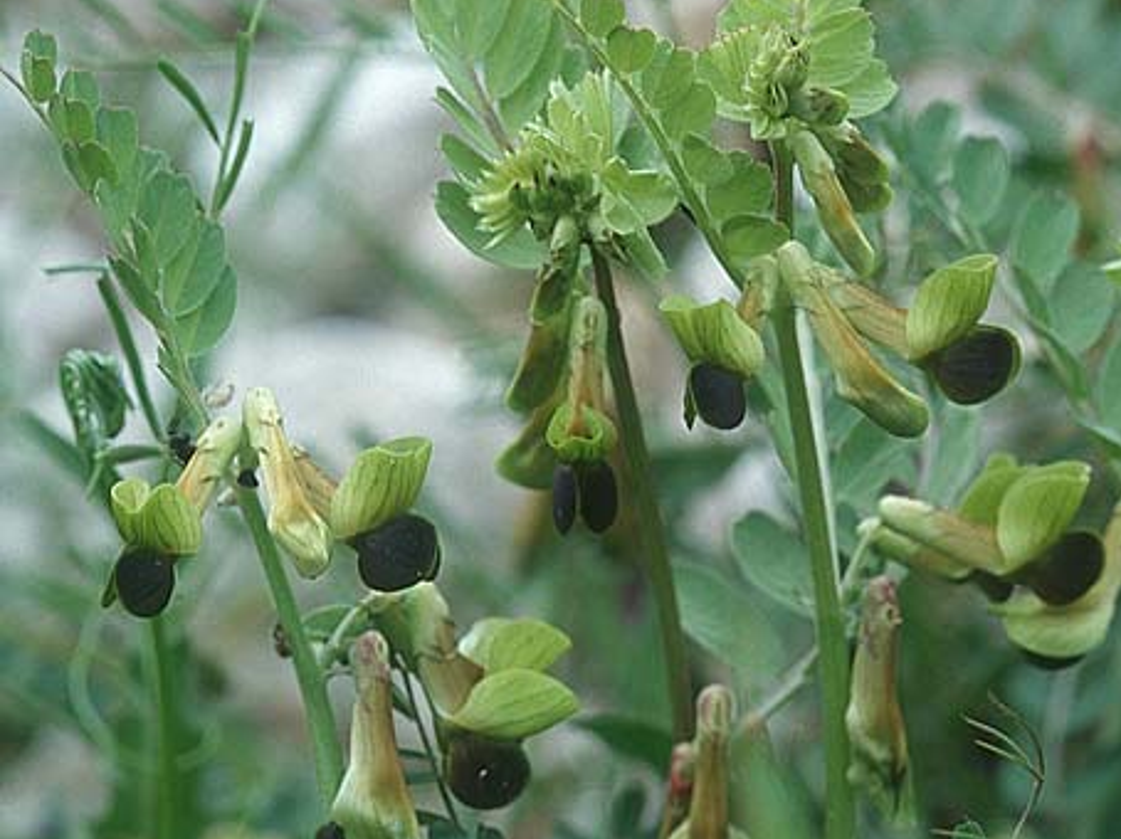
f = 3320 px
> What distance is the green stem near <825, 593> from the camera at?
278 millimeters
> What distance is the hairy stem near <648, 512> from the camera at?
281 millimeters
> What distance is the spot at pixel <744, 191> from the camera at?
273 millimeters
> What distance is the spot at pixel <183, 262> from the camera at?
282 millimeters
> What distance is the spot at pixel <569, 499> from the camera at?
274 millimeters
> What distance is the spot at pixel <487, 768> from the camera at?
276 millimeters
